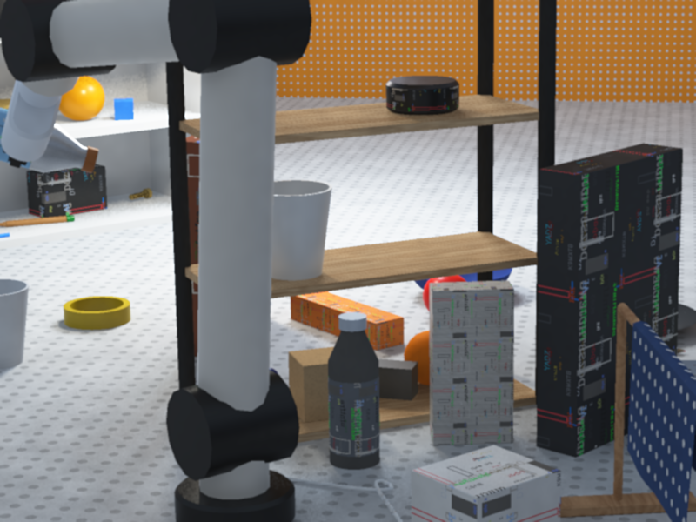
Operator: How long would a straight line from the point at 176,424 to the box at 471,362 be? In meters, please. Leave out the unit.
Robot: 0.38
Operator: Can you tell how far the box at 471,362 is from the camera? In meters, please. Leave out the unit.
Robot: 1.95
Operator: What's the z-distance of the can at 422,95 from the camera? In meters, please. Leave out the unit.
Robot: 2.00
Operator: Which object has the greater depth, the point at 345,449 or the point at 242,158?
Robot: point at 345,449
